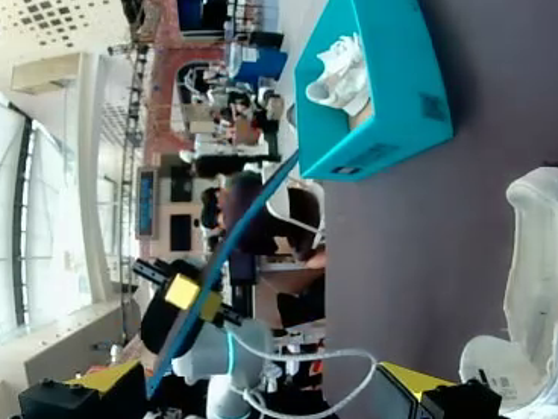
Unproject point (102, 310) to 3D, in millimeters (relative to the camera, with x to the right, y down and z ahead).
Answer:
(-4377, 2397, 6739)

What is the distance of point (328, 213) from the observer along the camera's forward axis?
37.50 inches

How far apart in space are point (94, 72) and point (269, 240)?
702.4 cm

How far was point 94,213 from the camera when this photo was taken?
22.433ft

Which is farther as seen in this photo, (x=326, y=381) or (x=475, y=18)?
(x=326, y=381)

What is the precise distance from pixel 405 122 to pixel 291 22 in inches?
175.63

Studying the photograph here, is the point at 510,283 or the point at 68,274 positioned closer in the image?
the point at 510,283

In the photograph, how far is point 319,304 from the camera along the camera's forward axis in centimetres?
234.9

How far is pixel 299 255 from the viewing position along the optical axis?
7.860ft

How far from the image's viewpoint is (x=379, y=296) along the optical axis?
0.63 m

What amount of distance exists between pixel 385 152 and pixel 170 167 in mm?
7062

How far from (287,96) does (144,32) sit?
4.23 m

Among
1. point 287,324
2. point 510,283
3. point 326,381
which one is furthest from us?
point 287,324

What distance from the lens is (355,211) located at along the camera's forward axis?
0.76 metres

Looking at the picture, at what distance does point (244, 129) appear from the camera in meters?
5.37

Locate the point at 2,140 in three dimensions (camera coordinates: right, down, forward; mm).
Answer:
(-6543, -1964, 5407)

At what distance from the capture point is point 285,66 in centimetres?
447.4
